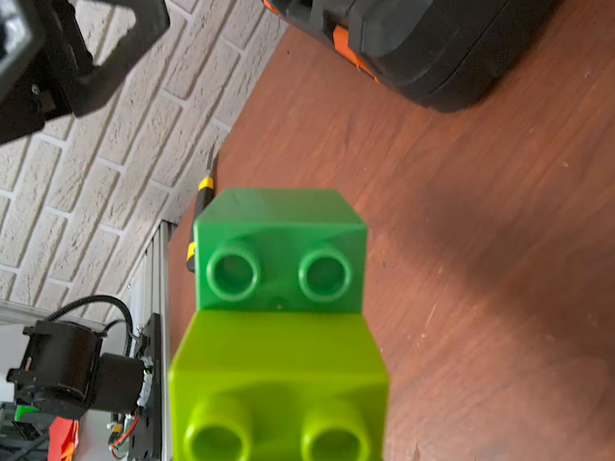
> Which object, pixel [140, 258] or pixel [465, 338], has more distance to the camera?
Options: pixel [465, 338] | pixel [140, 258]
pixel [140, 258]
